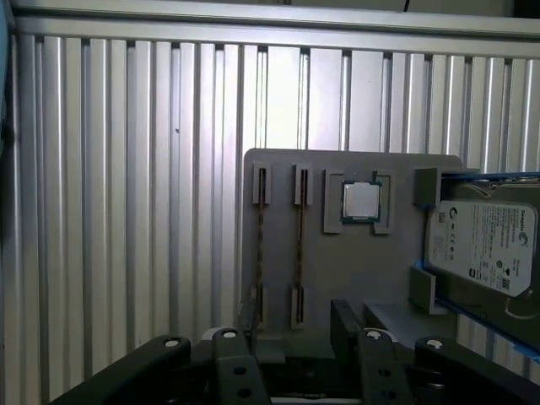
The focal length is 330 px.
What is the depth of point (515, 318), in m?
0.209
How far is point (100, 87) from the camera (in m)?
0.298
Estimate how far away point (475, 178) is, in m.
0.249
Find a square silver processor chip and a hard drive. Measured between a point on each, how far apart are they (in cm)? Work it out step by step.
Square silver processor chip: at (360, 194), depth ≈ 29.8 cm
Hard drive: at (481, 253), depth ≈ 23.9 cm
Difference across the image ≈ 8.5 cm
Depth difference = 29.8 − 23.9 = 5.9 cm
Total distance = √(difference across the image² + depth difference²) = √(8.5² + 5.9²) = 10.3 cm
